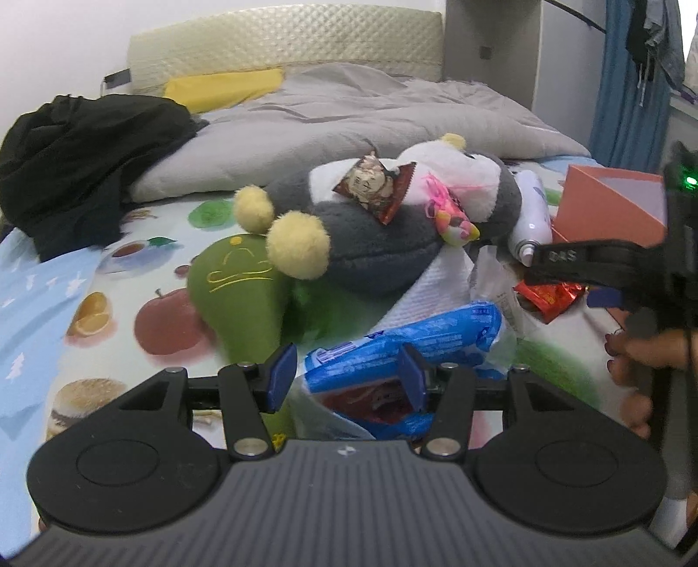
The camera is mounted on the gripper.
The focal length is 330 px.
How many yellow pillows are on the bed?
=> There is one yellow pillow on the bed.
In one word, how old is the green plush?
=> Unknown
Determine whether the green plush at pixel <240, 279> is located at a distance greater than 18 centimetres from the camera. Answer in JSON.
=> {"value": true}
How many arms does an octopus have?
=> An octopus has eight arms.
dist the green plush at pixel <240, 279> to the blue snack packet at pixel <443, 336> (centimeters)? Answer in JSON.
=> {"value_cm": 16.2}
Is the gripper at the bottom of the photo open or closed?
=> Open
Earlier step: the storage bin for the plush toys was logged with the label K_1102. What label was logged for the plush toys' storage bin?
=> K_1102
